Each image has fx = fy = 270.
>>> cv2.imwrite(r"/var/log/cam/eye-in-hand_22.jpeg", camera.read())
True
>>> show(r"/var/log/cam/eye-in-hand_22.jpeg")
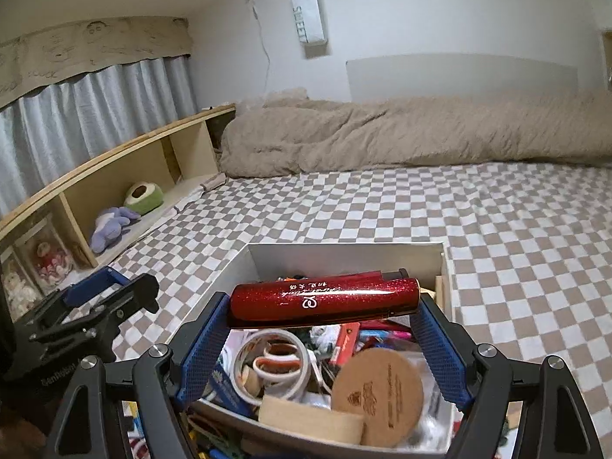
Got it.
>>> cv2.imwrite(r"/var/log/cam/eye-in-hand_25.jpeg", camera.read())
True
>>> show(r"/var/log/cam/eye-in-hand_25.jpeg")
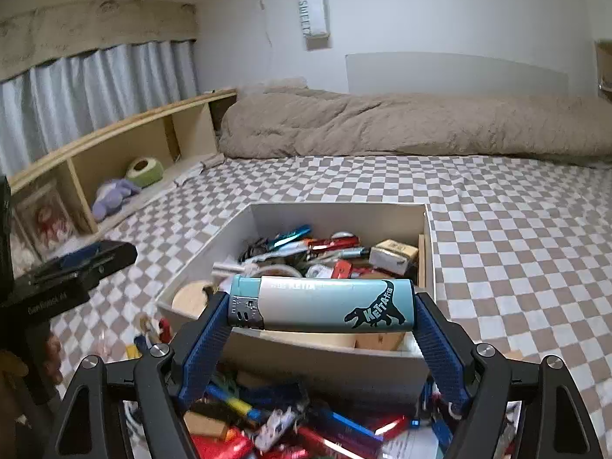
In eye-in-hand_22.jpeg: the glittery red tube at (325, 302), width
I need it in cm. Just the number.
2.0
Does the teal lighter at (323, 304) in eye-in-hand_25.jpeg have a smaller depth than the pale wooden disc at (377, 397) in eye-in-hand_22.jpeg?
Yes
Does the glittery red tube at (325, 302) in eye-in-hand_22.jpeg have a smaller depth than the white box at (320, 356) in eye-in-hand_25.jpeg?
Yes
